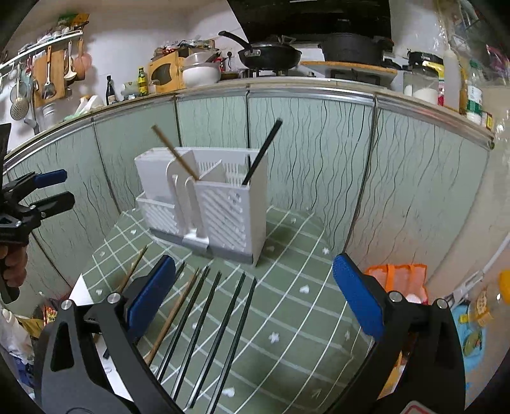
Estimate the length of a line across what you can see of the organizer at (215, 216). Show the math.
True size ≈ 18.5 cm
Opposite edges: (198, 252), (202, 147)
Size in the image = sqrt((202 - 198)^2 + (252 - 147)^2) = 105 px
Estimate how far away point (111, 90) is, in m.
0.89
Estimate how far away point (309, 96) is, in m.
0.52
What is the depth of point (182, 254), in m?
0.35
